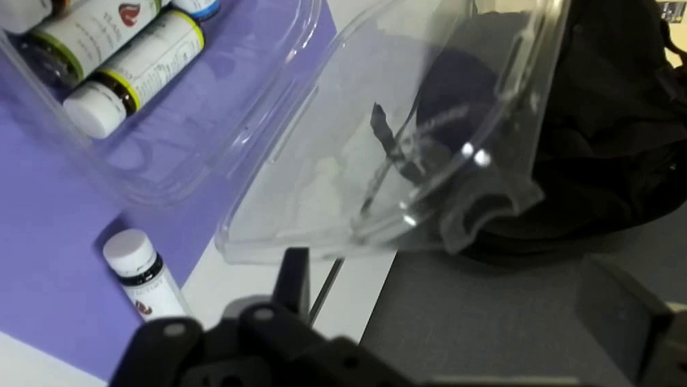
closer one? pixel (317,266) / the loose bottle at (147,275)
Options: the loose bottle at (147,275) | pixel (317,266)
the loose bottle at (147,275)
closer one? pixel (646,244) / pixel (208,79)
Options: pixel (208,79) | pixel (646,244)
pixel (208,79)
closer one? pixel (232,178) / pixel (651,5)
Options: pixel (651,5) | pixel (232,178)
pixel (232,178)
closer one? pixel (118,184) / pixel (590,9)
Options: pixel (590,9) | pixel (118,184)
pixel (118,184)
